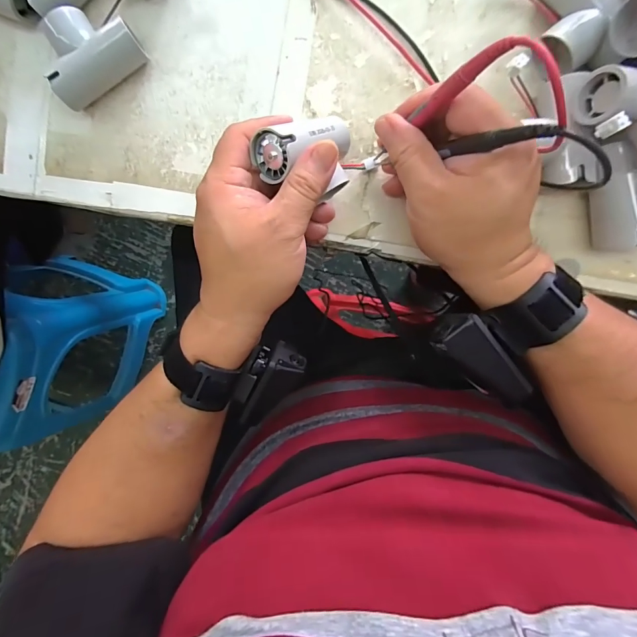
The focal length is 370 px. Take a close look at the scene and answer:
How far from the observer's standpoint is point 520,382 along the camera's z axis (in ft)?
0.865

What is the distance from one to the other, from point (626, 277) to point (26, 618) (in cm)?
46.4

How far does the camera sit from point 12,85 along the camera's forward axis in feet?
0.912

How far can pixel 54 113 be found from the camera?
284mm

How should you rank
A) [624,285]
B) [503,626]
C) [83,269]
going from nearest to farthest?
[503,626] → [624,285] → [83,269]

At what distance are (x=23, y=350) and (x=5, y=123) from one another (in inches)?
18.78

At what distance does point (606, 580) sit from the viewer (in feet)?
0.651

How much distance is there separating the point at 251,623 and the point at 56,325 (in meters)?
0.708

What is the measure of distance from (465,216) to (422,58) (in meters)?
0.147

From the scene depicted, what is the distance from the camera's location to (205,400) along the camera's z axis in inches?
10.07

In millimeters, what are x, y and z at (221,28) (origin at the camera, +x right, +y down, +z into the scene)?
(-79, -235, 275)

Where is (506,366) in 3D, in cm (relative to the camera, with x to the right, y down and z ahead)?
(12.1, 2.9, 25.9)

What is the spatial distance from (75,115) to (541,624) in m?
0.432

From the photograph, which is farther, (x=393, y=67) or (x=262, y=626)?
(x=393, y=67)

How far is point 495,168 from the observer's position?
0.692 feet

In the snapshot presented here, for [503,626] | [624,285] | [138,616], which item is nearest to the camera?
[503,626]

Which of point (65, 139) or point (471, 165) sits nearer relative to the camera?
point (471, 165)

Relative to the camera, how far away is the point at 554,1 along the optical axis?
0.845ft

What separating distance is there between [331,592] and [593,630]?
0.107 meters

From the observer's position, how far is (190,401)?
0.839 feet

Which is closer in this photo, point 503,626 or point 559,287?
point 503,626

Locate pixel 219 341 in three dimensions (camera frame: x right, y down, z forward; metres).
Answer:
(-0.066, 0.013, 0.244)

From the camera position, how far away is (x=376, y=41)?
277 mm
